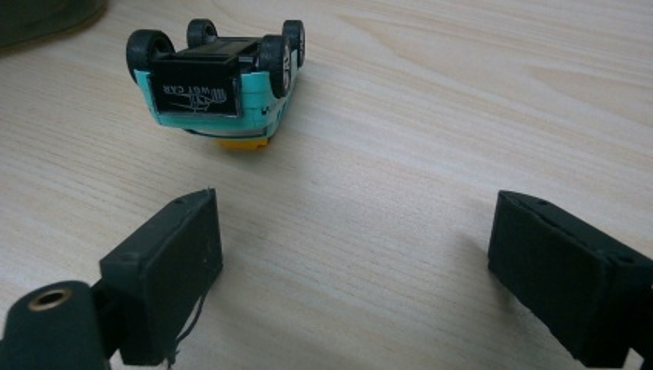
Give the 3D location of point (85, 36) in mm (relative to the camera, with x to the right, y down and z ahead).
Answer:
(-111, -69, 154)

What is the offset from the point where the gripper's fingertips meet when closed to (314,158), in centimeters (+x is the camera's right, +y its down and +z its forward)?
(-1.3, -1.6, 0.8)

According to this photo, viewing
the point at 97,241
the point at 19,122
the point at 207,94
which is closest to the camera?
the point at 207,94

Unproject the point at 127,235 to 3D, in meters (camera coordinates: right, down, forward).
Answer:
(-0.063, 0.016, 0.105)

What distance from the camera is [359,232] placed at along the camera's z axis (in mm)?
106

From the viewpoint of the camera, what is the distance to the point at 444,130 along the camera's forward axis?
12.6 centimetres

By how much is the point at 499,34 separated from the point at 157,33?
0.14 m

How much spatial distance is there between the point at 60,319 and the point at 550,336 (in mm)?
110

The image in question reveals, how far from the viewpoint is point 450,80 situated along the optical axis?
0.14 m

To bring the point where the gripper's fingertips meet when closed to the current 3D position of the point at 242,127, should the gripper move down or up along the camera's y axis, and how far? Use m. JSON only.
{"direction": "up", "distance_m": 0.022}

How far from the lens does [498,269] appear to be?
0.314 feet

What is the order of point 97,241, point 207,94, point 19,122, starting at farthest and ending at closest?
point 19,122, point 97,241, point 207,94

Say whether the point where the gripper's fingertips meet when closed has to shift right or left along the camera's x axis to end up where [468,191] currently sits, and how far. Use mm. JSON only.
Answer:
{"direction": "right", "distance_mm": 39}

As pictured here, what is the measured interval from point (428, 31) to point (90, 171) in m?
0.15

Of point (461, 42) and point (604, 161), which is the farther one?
point (461, 42)

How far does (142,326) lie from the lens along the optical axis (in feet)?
0.18

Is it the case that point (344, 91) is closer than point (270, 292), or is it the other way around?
point (270, 292)

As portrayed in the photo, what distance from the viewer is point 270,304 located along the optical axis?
96mm

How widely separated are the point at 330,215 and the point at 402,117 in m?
0.05

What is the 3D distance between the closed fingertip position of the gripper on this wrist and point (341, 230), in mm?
11

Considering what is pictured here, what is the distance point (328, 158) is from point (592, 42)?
5.27 inches

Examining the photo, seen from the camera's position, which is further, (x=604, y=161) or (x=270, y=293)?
(x=604, y=161)

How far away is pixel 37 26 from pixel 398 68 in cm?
16.3

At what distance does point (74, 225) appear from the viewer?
0.11 metres

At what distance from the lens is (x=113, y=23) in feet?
0.52

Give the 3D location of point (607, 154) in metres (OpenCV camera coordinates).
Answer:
(0.102, -0.011, 0.120)

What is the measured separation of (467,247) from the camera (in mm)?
104
